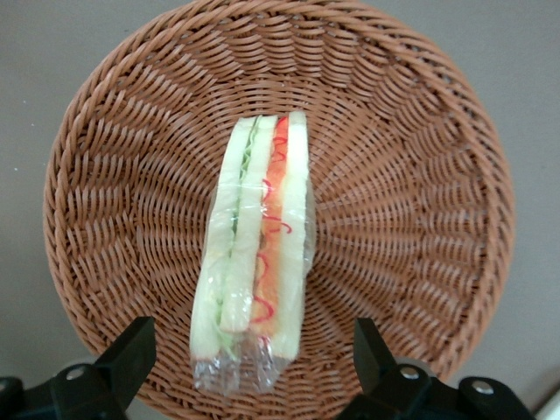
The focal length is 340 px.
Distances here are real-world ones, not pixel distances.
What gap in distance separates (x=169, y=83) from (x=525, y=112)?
0.824 feet

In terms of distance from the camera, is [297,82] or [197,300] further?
[297,82]

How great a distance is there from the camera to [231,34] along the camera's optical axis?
20.2cm

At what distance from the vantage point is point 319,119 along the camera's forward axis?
0.780ft

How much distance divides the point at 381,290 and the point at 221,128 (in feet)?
0.550

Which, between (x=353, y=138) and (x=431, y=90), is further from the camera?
(x=353, y=138)

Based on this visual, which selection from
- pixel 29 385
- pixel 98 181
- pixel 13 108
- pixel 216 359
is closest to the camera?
pixel 216 359

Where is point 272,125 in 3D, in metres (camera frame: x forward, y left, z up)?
(0.203, 0.006, 0.053)

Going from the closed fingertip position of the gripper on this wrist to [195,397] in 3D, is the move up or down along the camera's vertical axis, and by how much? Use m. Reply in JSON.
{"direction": "down", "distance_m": 0.082}

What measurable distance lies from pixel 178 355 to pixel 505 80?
0.317 m

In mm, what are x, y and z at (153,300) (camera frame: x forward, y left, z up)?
(268, 102, -68)

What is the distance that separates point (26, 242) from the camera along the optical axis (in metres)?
0.280

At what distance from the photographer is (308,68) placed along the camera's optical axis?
0.226 metres

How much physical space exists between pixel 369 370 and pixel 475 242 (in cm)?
13.4

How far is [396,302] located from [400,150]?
114 mm

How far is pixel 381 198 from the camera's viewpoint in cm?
24.2

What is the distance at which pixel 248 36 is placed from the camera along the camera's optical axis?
205mm

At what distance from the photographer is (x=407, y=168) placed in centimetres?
24.4

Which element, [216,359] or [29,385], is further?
[29,385]

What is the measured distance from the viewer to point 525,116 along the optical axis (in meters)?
0.245

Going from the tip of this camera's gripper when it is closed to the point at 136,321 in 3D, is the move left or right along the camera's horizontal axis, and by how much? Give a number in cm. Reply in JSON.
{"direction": "left", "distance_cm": 4.8}

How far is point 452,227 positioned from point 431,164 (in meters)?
0.044

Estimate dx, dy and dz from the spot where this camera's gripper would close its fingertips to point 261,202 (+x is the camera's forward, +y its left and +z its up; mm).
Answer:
(10, -1, 59)

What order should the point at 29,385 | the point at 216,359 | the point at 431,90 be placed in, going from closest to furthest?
1. the point at 216,359
2. the point at 431,90
3. the point at 29,385

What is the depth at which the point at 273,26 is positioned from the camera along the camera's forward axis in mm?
197

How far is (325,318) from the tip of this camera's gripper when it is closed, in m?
0.114

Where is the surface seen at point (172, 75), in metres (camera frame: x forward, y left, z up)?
(0.217, 0.070, 0.089)
